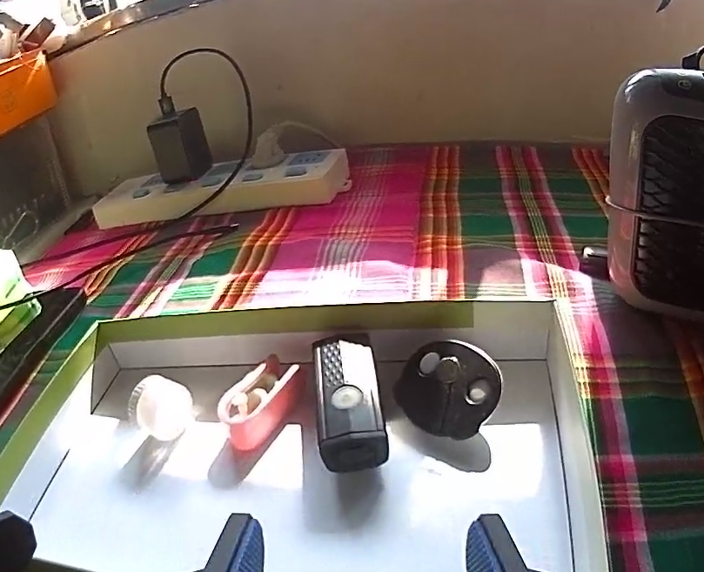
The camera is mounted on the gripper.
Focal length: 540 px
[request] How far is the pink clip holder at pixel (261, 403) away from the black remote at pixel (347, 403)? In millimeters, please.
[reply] Approx. 41 mm.
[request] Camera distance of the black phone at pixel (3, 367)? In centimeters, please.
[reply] Approx. 31.5 cm.
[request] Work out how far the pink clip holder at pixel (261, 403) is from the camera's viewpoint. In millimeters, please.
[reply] Approx. 226 mm.
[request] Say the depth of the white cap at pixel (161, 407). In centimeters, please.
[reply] Approx. 22.9 cm.
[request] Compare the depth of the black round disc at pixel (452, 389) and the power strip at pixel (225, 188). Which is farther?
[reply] The power strip.
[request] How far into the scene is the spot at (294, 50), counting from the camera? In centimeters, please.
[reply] Approx. 52.5 cm.
